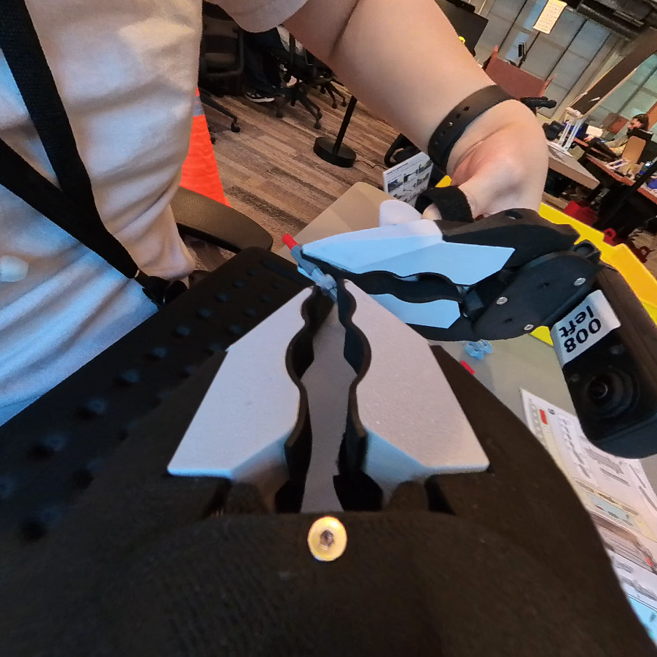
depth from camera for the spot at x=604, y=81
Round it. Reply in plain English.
5 feet or so.

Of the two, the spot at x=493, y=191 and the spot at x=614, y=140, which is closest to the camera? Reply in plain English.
The spot at x=493, y=191.

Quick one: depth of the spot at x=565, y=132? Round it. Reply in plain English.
The depth is 5 feet.

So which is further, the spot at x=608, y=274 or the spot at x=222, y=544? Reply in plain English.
The spot at x=608, y=274 is more distant.

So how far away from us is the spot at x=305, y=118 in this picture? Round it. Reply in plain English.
Around 11 feet.

